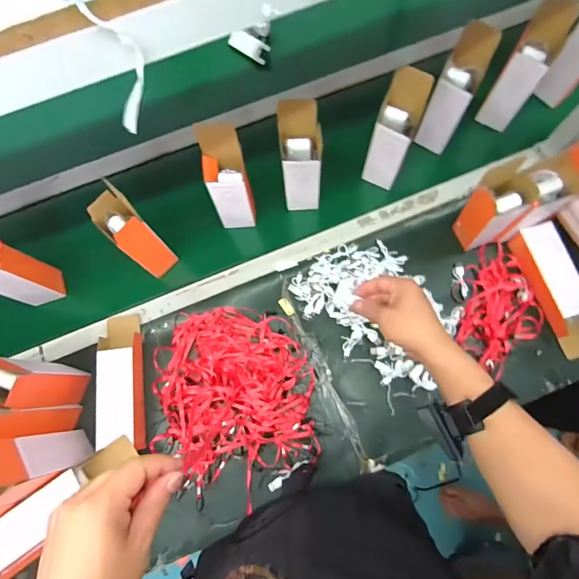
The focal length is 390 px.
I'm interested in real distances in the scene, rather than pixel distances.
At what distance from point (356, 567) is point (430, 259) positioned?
58.1 centimetres

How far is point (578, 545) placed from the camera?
304mm

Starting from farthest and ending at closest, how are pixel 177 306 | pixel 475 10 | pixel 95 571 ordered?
pixel 475 10 → pixel 177 306 → pixel 95 571

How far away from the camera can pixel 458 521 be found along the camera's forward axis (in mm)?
1271

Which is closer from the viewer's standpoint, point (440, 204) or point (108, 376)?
point (108, 376)

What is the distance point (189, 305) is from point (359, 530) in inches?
19.97

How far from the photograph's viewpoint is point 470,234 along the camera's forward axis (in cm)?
70.5

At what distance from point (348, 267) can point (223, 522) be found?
0.514 meters

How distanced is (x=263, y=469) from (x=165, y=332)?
1.042 ft

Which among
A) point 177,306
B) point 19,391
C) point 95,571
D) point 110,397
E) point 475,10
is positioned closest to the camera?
point 95,571

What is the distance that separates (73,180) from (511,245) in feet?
2.989

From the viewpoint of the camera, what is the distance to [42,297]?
783 mm

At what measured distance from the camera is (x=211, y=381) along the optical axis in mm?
695

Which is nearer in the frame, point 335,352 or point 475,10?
point 335,352

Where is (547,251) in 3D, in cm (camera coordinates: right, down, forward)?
(48.6, -7.2, 71.7)

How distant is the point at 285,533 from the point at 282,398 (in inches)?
12.86

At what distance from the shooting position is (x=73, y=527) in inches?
11.53

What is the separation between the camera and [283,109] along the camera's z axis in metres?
0.632

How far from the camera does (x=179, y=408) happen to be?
698 mm

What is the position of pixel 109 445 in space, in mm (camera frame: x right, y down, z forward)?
(-301, 263, 663)

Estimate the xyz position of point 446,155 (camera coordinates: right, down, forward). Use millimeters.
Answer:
(385, -327, 942)

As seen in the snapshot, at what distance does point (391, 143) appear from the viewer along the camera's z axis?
2.240 ft

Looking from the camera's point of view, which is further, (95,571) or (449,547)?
(449,547)
